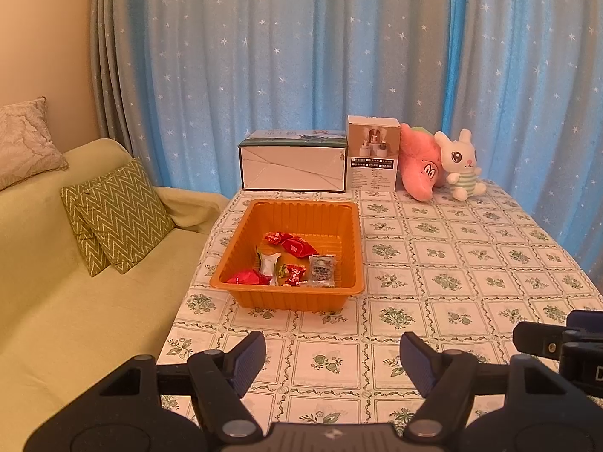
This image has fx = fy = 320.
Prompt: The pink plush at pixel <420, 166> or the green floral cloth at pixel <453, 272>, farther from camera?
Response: the pink plush

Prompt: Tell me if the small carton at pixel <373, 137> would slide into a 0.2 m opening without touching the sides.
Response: yep

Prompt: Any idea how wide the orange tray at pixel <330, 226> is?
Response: approximately 0.213 m

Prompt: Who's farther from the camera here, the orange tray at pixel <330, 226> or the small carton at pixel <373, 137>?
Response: the small carton

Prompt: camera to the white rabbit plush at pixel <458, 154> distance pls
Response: approximately 0.751 m

